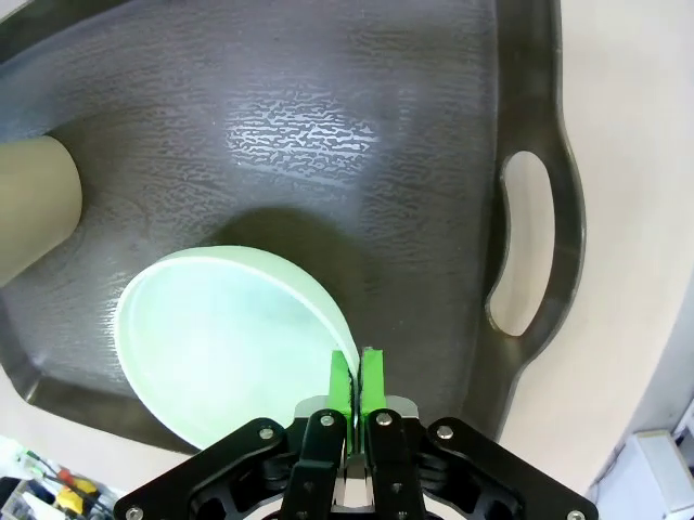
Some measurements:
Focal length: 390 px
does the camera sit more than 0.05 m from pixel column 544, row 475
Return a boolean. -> True
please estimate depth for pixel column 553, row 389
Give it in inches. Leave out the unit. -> 8.3
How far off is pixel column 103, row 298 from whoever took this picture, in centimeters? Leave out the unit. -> 21.0
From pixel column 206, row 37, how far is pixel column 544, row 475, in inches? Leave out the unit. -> 7.8
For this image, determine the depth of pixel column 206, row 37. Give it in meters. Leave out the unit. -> 0.142
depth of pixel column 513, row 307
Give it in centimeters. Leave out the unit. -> 17.6
